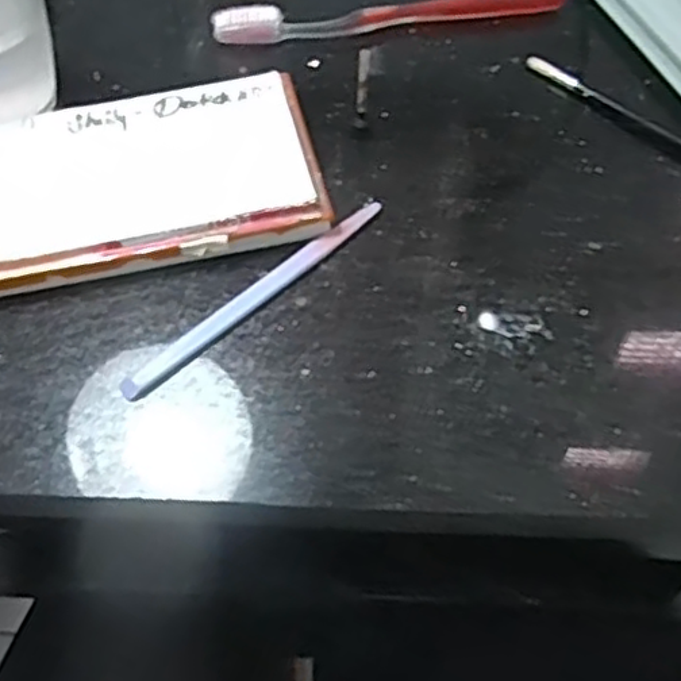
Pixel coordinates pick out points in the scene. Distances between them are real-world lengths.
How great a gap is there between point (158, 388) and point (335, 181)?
131mm

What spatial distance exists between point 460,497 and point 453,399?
0.04 meters

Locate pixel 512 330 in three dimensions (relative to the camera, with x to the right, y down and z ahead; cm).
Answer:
(7.0, -0.6, 36.1)

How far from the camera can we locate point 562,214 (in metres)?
0.39

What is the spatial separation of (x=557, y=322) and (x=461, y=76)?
0.15m

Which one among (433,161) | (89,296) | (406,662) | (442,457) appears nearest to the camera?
(442,457)

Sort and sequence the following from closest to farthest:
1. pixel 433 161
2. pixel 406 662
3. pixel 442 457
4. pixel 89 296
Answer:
pixel 442 457, pixel 89 296, pixel 433 161, pixel 406 662

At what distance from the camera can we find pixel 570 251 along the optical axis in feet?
1.25

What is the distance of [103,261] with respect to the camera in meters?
0.36

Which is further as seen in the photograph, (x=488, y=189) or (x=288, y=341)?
(x=488, y=189)

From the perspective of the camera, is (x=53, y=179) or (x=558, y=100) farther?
(x=558, y=100)

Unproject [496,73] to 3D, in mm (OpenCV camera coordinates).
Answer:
(80, -138, 436)

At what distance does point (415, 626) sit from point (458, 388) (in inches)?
6.33

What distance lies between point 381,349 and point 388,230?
0.06m

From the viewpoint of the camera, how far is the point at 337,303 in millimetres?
366

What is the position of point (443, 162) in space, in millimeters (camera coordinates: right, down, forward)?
(49, -86, 408)

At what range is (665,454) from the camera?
33.8 cm

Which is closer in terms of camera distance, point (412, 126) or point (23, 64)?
point (23, 64)

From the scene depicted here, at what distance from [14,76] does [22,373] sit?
0.468ft

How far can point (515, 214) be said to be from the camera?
15.46 inches

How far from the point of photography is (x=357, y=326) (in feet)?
1.19

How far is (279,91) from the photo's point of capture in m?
0.40

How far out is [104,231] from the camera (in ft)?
1.19
